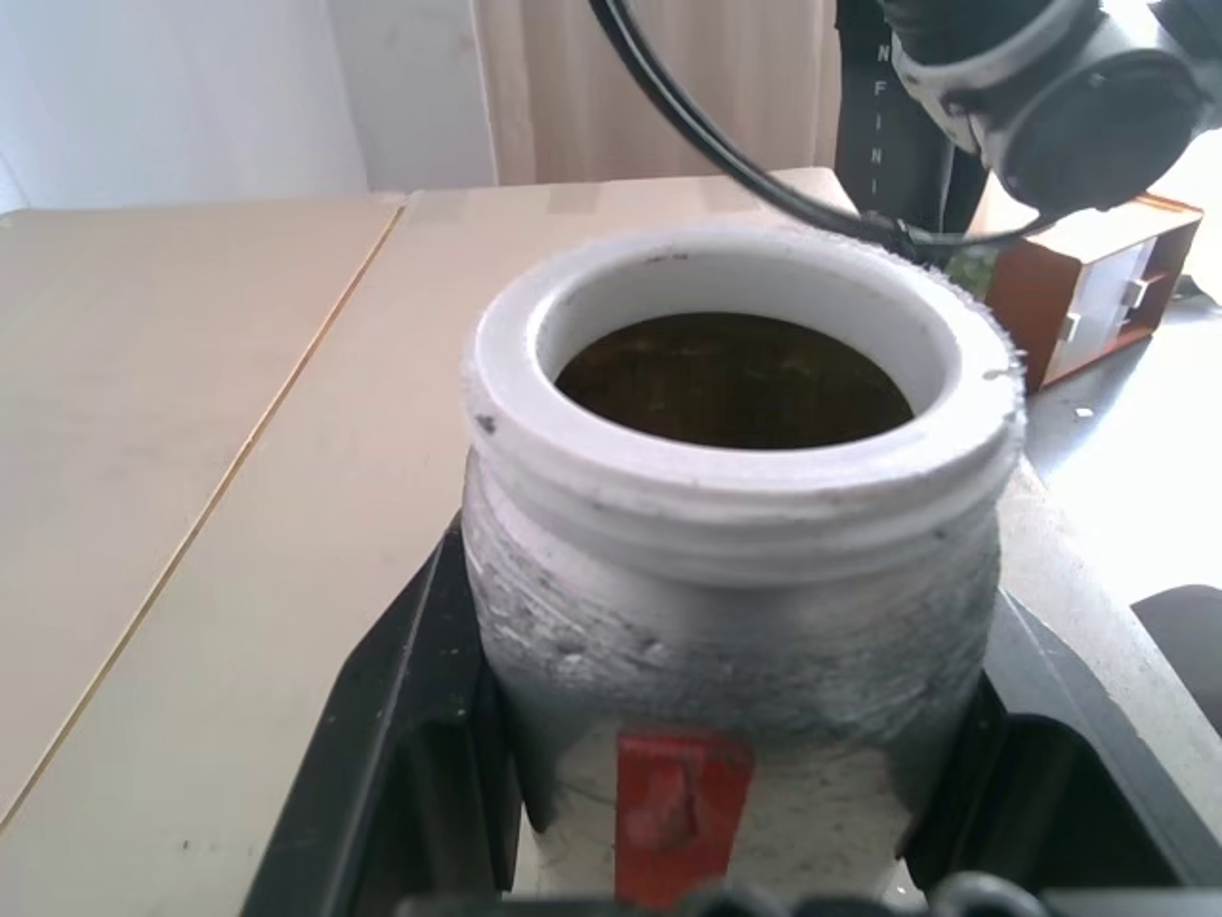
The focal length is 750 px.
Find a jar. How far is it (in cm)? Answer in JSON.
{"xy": [749, 430], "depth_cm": 7.7}
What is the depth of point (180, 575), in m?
0.314
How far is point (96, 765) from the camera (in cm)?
24.7
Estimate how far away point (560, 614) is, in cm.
5.6
